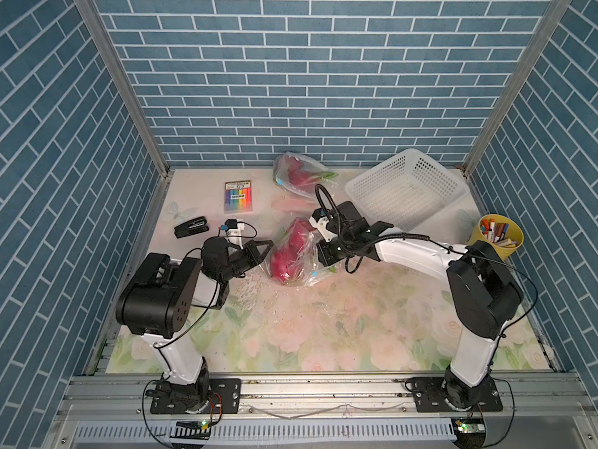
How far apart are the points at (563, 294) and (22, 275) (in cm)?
124.8
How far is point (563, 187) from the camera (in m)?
0.816
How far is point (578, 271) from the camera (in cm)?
77.9
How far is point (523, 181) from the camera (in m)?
0.974
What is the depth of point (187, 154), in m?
1.226
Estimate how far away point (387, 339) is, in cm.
84.4
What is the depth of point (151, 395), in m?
0.732
